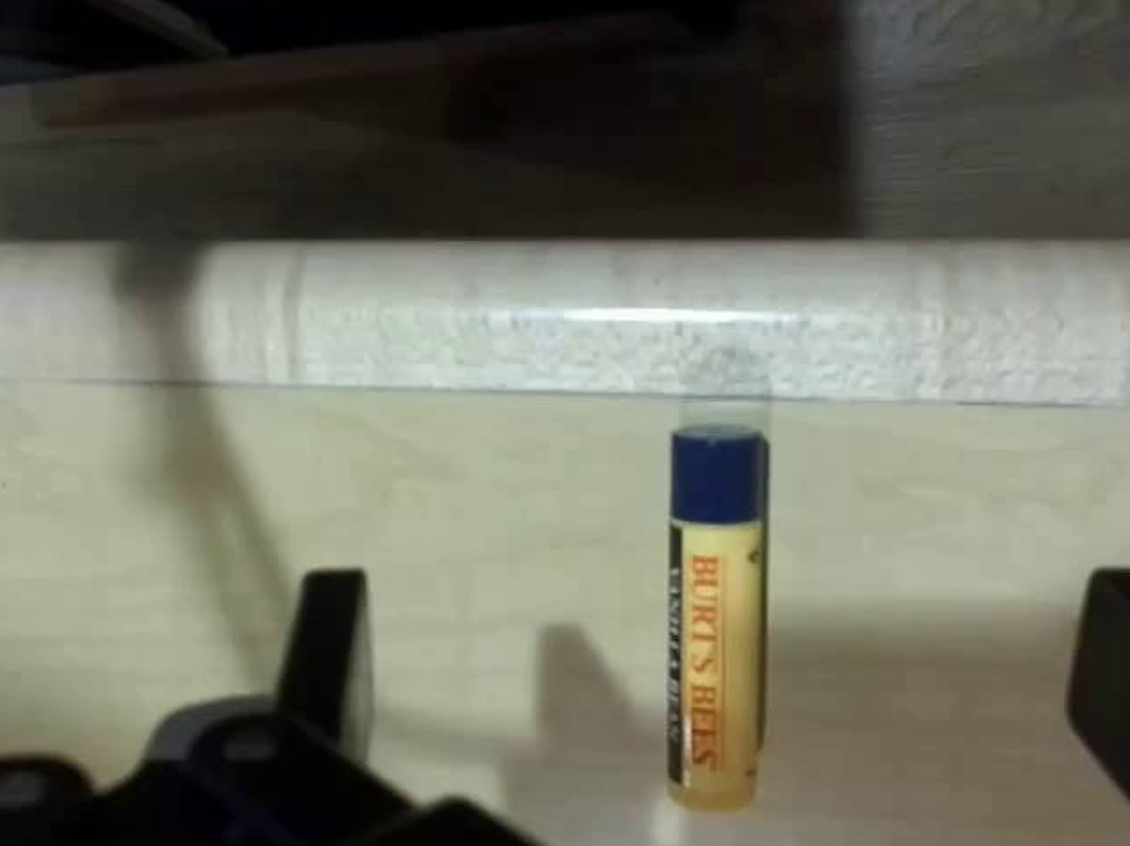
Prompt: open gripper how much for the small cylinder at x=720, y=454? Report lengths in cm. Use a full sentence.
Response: To fit around the small cylinder at x=720, y=454, the fingers should spread 1.7 cm.

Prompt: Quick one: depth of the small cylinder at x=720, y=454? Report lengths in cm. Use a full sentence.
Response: The small cylinder at x=720, y=454 appears at a camera distance of 22.9 cm.

